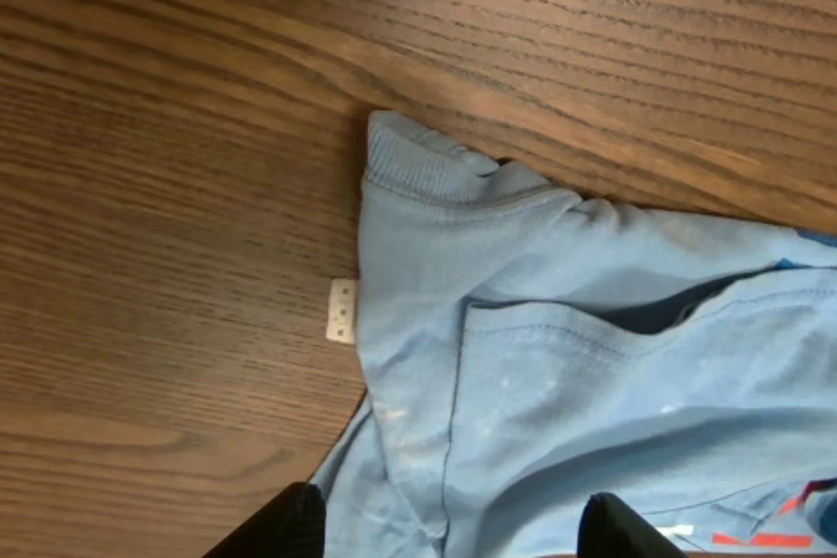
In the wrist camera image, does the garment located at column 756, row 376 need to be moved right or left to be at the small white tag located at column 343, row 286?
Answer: Left
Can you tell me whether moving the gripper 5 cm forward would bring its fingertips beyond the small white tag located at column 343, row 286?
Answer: Nope
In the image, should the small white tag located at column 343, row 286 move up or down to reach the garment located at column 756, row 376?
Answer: Down
